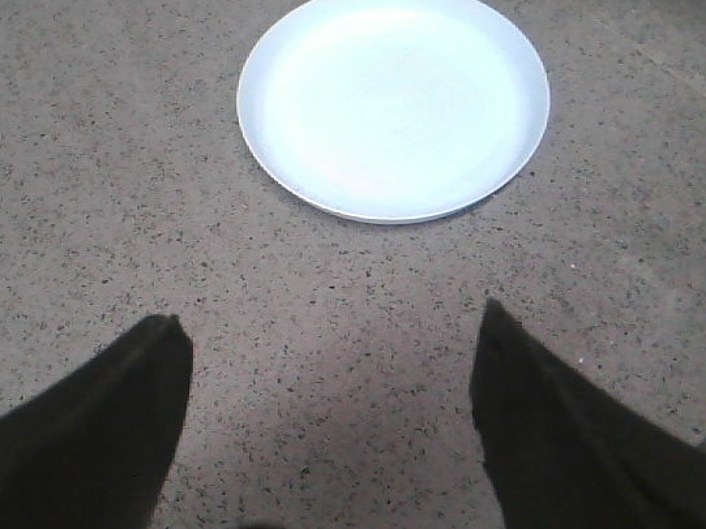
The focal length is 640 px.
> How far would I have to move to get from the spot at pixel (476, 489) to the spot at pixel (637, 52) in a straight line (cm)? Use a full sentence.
Taking depth into account, the spot at pixel (476, 489) and the spot at pixel (637, 52) are 28.5cm apart.
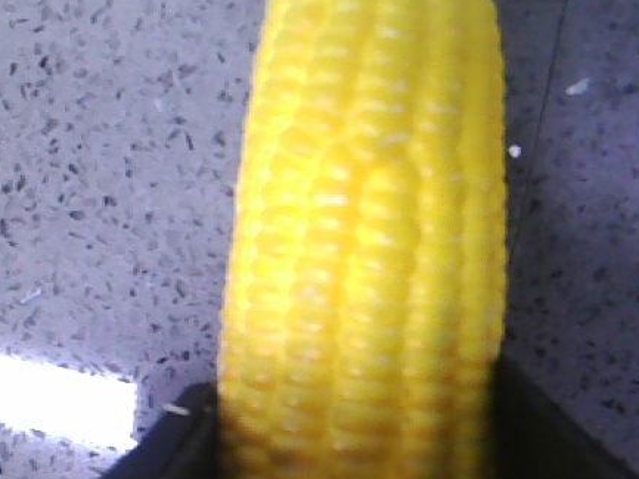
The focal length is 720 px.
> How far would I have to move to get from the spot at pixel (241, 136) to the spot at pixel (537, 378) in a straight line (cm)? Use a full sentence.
Taking depth into account, the spot at pixel (241, 136) and the spot at pixel (537, 378) are 7.7cm apart.
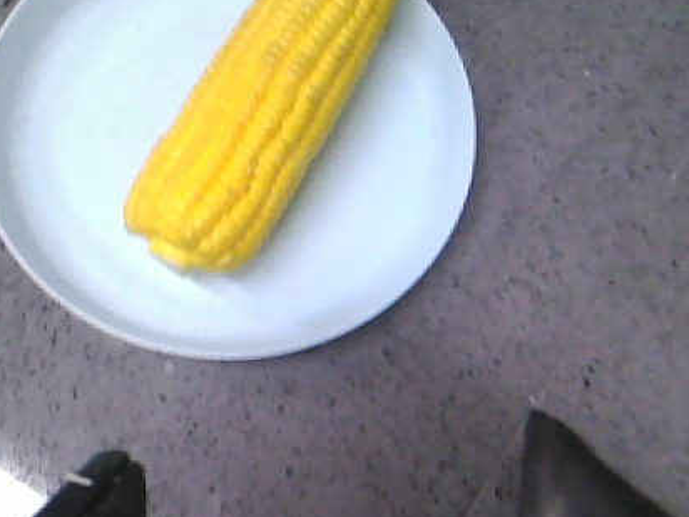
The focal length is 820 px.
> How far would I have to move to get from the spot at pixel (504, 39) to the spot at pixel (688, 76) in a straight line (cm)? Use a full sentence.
Taking depth into account, the spot at pixel (504, 39) and the spot at pixel (688, 76) are 8.0cm apart.
